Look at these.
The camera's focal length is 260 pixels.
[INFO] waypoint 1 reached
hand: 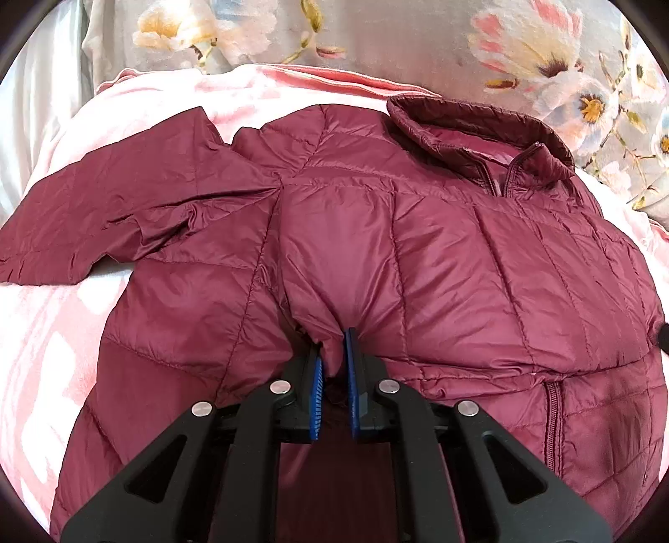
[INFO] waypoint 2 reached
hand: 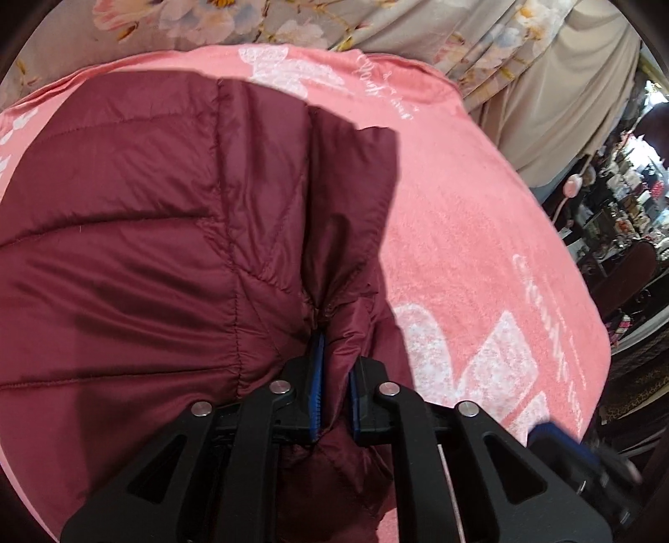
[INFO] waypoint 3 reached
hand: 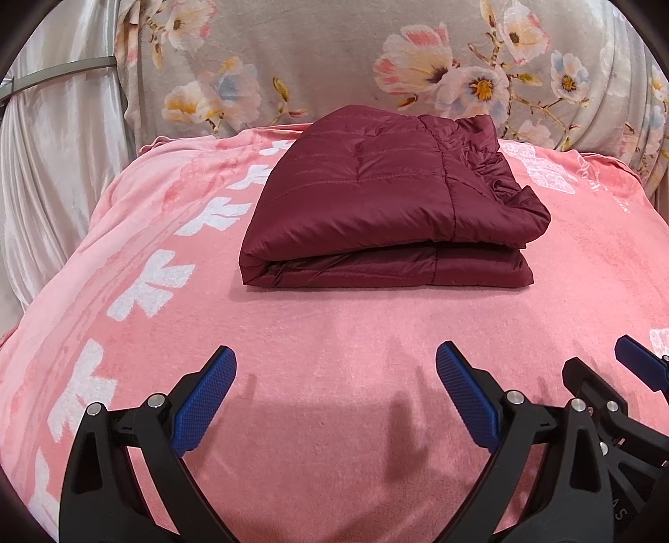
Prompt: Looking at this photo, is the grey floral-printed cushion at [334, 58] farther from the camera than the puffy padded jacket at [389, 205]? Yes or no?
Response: yes

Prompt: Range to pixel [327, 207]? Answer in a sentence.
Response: That's 16.7 centimetres.

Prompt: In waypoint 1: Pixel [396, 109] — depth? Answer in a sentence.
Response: The camera is 21.8 centimetres from pixel [396, 109].

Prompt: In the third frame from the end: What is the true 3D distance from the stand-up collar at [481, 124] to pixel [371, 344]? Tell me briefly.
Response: Close to 27.4 centimetres.

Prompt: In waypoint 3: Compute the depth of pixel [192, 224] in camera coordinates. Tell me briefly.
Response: 31.9 centimetres.

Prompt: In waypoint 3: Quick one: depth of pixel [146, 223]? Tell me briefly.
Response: Depth: 37.0 centimetres.

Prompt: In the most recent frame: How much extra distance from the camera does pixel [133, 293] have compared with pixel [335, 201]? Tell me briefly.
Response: 4.3 centimetres more distance.

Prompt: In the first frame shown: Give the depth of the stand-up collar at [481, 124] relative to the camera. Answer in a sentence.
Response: The stand-up collar at [481, 124] sits about 22.4 centimetres away.

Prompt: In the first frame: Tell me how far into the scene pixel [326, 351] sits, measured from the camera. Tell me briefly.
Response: Approximately 10.5 centimetres.

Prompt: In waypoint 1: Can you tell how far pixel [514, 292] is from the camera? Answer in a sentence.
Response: It's roughly 12.6 centimetres from the lens.

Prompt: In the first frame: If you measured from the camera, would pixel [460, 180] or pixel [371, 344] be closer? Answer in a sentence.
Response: That would be pixel [371, 344].

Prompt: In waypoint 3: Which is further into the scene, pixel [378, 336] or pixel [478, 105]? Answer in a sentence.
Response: The more distant is pixel [478, 105].

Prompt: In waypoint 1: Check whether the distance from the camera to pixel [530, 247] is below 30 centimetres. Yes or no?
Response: yes

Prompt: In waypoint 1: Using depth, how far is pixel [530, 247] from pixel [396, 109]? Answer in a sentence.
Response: That's roughly 18.1 centimetres.

